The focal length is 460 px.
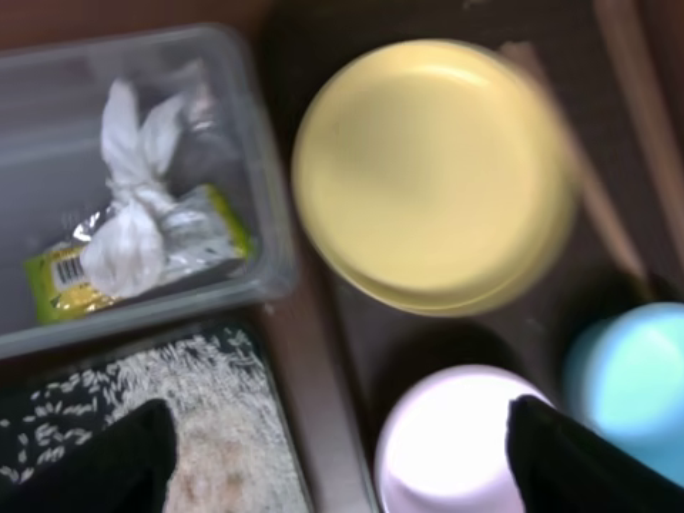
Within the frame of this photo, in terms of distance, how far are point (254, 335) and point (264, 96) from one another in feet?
0.544

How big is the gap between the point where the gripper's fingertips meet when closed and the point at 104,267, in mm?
214

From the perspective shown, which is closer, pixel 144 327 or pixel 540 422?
pixel 540 422

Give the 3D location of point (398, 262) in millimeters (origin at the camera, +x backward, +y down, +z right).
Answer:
(-322, 4, 39)

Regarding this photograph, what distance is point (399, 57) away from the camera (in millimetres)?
318

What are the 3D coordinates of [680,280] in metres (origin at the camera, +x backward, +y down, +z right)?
(-0.345, 0.018, 0.253)

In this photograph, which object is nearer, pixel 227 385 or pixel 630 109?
pixel 227 385

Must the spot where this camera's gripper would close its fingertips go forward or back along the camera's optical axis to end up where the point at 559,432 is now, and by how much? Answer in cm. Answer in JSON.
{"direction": "back", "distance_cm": 1.9}

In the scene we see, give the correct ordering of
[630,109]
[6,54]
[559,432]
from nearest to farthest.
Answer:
1. [559,432]
2. [6,54]
3. [630,109]

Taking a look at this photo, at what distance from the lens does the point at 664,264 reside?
1.131ft

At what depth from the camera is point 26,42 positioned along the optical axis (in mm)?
314

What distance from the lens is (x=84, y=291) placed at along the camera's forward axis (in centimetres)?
27.7

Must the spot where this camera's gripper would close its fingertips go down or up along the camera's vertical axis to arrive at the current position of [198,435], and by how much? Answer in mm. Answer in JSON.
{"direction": "down", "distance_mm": 82}

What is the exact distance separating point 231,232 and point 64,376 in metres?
0.143

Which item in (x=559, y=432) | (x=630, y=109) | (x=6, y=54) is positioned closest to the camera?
(x=559, y=432)

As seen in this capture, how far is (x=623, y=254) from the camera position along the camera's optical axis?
34.2cm

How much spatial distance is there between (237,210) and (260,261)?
0.038 meters

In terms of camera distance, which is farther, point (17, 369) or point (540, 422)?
point (17, 369)

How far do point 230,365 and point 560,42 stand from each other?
0.338m

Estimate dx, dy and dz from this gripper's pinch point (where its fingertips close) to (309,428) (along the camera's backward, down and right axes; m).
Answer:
(-0.214, 0.081, -0.020)

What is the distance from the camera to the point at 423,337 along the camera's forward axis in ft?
1.056

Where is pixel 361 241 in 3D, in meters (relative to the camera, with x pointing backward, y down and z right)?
(-0.321, -0.010, 0.013)

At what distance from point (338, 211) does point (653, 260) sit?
0.780 feet

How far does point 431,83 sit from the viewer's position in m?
0.330

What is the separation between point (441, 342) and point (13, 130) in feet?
1.015

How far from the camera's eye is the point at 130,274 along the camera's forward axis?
26.4 centimetres

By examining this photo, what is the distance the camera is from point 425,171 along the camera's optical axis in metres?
0.329
